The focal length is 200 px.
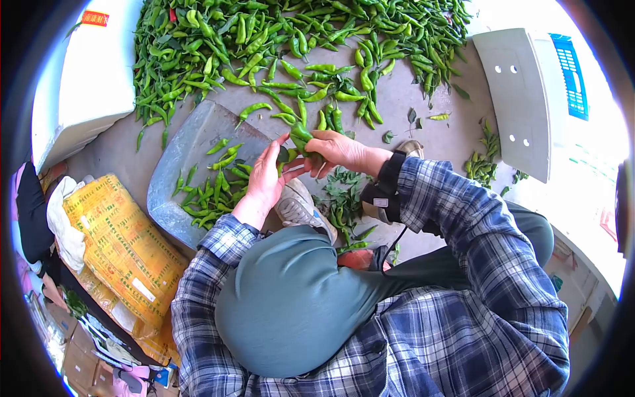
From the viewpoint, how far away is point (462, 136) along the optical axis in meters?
0.522

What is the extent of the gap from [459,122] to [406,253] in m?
0.495

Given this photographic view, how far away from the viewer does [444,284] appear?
271mm

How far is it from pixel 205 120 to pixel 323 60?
322 mm

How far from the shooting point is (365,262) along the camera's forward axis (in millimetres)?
575

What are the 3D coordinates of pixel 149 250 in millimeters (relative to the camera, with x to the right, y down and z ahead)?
(-527, 131, 444)

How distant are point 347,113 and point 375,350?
0.478 m

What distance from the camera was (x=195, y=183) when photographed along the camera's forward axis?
1.577ft

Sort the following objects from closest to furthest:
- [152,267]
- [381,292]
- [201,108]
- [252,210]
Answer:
[381,292] < [252,210] < [201,108] < [152,267]

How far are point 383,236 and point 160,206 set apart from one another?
68.2cm

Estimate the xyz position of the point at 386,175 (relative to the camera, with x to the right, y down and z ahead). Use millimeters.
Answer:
(101, -49, 302)

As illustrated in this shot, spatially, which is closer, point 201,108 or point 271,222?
point 201,108

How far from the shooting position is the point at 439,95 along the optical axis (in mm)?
455

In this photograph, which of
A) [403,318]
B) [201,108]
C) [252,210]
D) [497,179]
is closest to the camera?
[403,318]

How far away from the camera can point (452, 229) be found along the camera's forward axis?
254mm

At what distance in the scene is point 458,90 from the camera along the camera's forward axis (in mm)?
441

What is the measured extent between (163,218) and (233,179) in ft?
0.730

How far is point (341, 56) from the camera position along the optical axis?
387 mm

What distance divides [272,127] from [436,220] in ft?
1.319

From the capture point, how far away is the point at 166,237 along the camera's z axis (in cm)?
54.2

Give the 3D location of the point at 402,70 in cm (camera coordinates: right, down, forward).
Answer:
(21.3, -36.3, 41.6)

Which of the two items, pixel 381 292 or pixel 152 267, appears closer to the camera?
pixel 381 292

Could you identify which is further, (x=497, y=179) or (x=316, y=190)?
(x=497, y=179)
